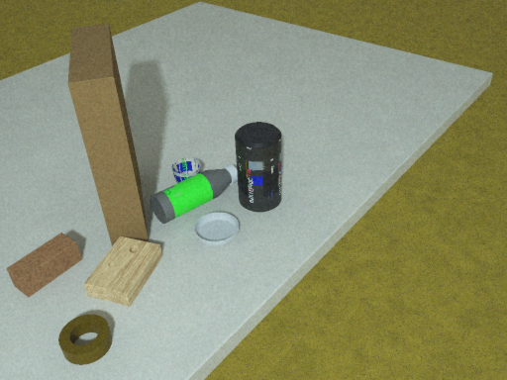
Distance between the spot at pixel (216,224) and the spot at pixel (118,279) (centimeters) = 17 centimeters
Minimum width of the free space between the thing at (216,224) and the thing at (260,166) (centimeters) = 3 centimeters
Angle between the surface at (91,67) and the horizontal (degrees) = 0°
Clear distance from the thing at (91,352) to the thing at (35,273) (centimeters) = 9 centimeters
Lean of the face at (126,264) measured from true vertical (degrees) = 90°
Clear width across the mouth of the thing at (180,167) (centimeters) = 4 centimeters
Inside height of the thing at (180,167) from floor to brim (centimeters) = 3 centimeters
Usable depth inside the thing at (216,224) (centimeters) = 1 centimeter
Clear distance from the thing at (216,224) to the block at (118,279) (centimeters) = 5 centimeters
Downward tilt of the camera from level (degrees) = 37°
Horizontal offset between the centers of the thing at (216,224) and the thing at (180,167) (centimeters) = 14 centimeters
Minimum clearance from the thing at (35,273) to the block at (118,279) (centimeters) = 4 centimeters
